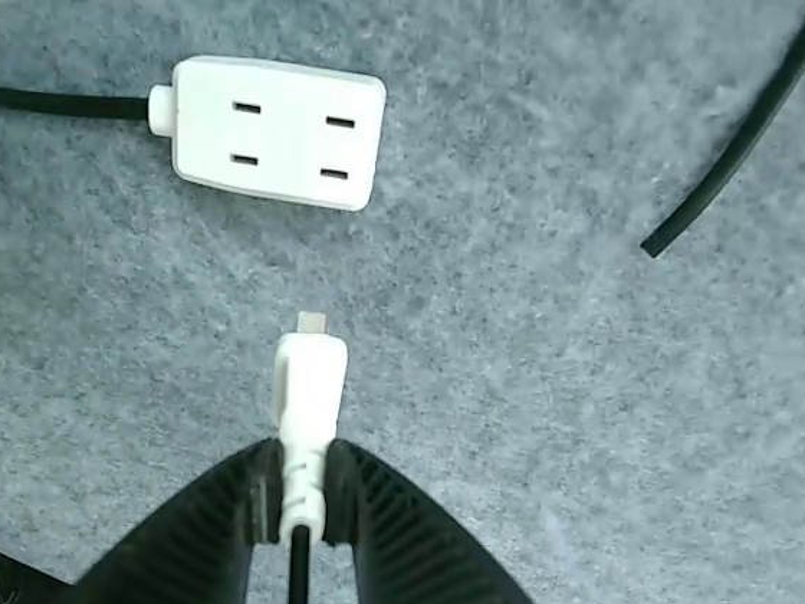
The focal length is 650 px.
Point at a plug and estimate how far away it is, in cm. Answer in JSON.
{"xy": [306, 380], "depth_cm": 13.4}
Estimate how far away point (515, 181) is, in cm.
18.4
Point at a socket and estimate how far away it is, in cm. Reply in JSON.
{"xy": [276, 133], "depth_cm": 16.5}
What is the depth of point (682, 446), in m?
0.226
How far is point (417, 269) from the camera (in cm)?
19.7
